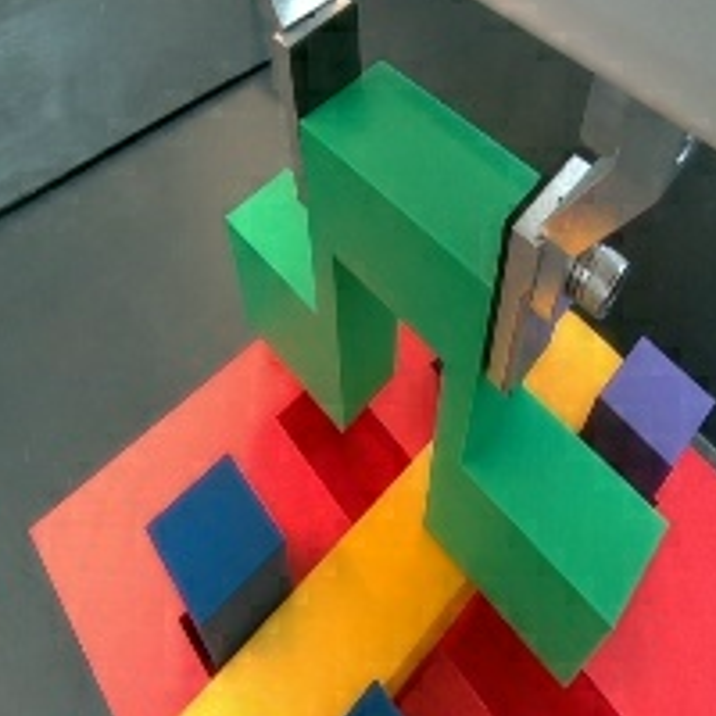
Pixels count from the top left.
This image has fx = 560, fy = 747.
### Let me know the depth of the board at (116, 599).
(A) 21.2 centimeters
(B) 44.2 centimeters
A

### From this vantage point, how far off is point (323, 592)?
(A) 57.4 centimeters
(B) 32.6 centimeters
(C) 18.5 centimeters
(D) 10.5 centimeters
C

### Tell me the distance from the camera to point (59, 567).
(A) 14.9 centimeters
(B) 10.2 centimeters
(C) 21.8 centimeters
C

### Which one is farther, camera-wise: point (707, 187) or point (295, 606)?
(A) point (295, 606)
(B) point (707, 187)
B

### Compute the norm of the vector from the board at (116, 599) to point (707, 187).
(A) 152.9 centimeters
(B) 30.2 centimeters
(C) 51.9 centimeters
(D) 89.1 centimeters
B

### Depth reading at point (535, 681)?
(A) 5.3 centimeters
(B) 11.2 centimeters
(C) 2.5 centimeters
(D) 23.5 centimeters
D

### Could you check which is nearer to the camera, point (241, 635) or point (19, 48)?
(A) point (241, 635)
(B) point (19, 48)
A

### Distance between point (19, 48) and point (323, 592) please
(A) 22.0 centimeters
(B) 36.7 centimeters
B

